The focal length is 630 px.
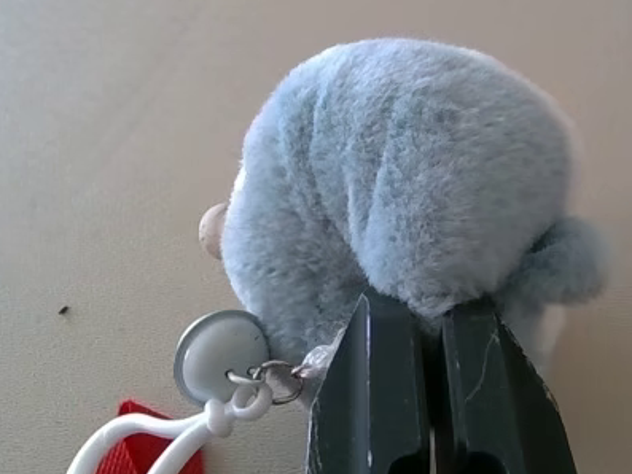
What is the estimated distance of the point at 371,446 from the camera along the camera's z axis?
0.077m

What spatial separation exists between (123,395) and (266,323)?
58 millimetres

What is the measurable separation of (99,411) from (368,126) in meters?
0.102

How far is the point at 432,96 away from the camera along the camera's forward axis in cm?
10.4

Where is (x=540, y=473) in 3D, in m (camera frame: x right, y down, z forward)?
(0.028, 0.029, 0.074)

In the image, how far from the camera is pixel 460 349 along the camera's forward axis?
0.305 feet

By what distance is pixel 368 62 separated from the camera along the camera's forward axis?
0.112m

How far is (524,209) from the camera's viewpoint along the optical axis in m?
0.103

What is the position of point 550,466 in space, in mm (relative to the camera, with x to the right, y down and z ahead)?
(29, 29, 76)

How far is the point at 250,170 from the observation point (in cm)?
12.4

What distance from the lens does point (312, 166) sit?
0.381 ft

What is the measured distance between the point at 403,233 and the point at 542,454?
0.137 ft

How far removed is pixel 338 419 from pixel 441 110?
2.06 inches

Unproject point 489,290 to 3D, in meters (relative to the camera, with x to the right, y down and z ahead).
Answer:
(0.030, 0.009, 0.105)

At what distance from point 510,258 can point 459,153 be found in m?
0.020

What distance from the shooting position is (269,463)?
0.150 metres

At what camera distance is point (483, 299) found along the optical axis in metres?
0.104

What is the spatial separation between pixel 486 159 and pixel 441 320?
0.027m
